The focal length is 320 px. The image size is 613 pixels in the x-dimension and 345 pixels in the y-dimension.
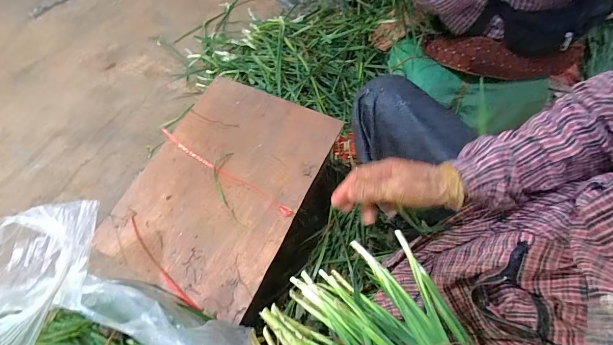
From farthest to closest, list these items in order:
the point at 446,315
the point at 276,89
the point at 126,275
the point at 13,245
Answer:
the point at 276,89 → the point at 126,275 → the point at 13,245 → the point at 446,315

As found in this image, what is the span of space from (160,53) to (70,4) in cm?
50.7

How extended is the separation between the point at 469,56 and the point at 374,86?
0.384 m

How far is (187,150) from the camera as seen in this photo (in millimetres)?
674

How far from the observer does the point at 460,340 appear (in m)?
0.348

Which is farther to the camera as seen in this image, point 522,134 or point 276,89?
point 276,89

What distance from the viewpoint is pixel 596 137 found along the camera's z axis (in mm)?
361

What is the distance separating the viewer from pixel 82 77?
1.130 meters

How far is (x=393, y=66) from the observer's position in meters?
0.950

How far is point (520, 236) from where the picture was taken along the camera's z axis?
0.390 metres

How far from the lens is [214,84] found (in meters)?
0.748

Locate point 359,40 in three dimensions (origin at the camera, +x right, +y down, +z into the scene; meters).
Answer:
(0.172, -0.426, 1.048)

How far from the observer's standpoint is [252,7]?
4.067 ft

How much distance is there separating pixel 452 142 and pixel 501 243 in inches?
6.90

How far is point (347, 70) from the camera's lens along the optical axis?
0.998 m

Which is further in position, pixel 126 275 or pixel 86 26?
pixel 86 26

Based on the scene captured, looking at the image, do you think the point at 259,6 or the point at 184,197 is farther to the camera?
the point at 259,6

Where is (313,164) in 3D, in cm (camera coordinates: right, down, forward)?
(1.4, -1.6, 66.0)

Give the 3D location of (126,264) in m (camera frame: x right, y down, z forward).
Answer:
(-0.323, 0.164, 0.579)

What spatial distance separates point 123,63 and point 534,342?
1.337 m

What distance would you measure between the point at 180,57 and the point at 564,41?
1.117 meters

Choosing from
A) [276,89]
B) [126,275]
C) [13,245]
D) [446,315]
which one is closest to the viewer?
[446,315]

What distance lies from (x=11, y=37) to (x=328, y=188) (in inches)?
51.74
